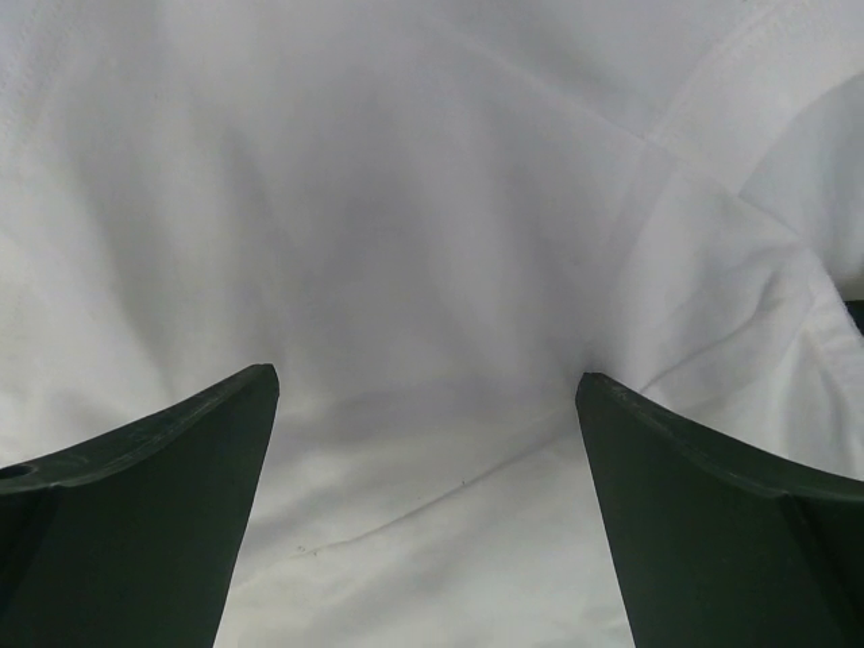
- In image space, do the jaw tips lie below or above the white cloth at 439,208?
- below
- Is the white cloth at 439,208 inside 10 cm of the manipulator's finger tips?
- yep
